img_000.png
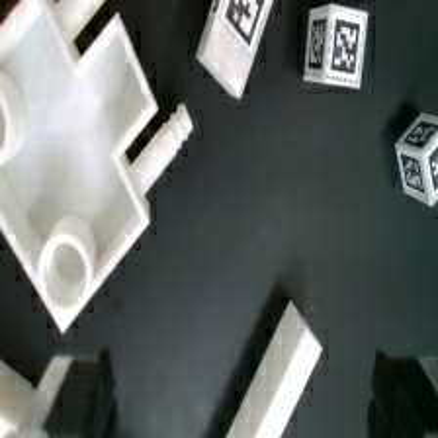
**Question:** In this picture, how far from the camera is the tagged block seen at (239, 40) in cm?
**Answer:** 20.4cm.

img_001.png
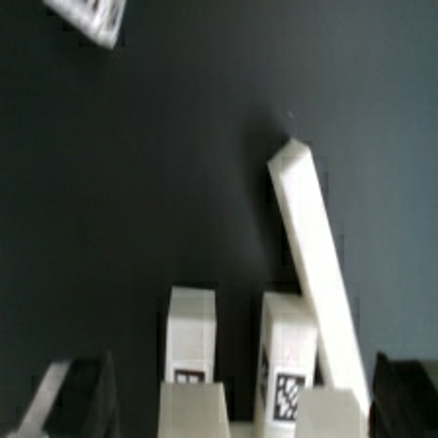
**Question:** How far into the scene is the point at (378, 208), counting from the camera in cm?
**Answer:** 23.2cm.

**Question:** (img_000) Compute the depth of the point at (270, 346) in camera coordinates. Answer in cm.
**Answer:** 27.7cm.

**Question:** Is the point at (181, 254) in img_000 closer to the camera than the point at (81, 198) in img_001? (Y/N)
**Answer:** N.

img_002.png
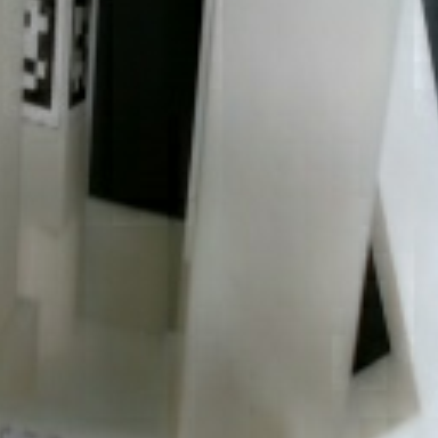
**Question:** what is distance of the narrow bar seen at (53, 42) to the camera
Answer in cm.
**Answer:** 15.2cm.

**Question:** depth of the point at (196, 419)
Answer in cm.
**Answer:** 9.5cm.

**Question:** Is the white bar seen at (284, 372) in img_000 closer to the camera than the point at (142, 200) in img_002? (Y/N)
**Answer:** N.

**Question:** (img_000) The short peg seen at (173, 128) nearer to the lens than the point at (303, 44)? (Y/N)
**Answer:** Y.

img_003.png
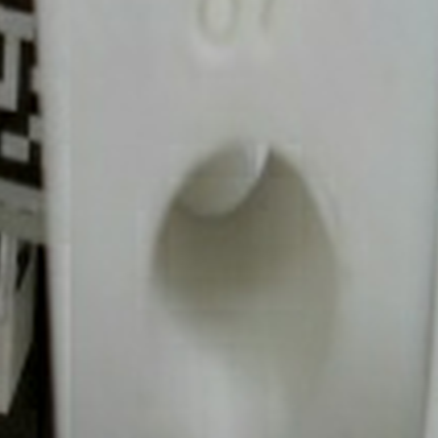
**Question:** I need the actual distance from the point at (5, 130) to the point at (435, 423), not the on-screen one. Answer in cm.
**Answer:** 13.9cm.

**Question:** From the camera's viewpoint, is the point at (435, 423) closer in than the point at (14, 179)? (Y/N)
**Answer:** N.

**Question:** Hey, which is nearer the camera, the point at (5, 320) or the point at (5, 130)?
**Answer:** The point at (5, 130).

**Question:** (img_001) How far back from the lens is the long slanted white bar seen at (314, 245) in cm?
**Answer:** 19.7cm.

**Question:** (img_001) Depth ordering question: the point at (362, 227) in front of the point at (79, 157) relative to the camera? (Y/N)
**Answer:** N.

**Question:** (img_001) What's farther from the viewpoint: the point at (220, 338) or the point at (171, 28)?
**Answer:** The point at (220, 338).

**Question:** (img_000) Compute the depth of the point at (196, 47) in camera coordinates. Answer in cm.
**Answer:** 22.7cm.

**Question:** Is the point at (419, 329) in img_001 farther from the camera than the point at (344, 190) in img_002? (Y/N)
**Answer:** Y.

